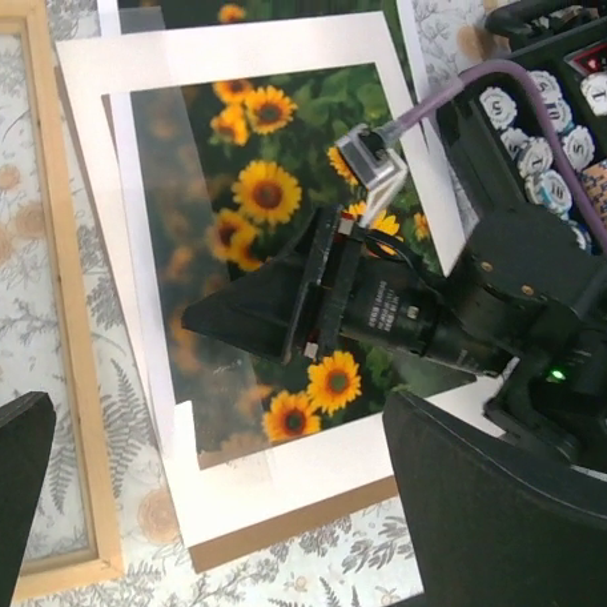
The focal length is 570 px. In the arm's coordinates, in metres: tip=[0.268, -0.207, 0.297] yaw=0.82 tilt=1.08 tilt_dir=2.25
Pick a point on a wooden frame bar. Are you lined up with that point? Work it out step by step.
Wooden frame bar: at (45, 575)
Spot straight below the gripper: (127, 421)
Gap right in the picture ≈ -0.052 m
Gap up in the picture ≈ -0.104 m
Picture right, in the arm's axes = (cos(yaw), sin(yaw)) = (cos(0.82), sin(0.82)) = (0.682, 0.731)
Picture up, in the arm's axes = (-sin(yaw), cos(yaw)) = (-0.731, 0.682)
Move = gap right × picture right + gap up × picture up = -0.052 × (0.682, 0.731) + (-0.104) × (-0.731, 0.682) = (0.041, -0.109) m
Target = tip + move = (0.268, -0.207) + (0.041, -0.109) = (0.309, -0.316) m
Length of the move = √(0.041² + (-0.109)²) = 0.116 m
Lined up (within 0.02 m)? 0.116 ≥ 0.02, so no
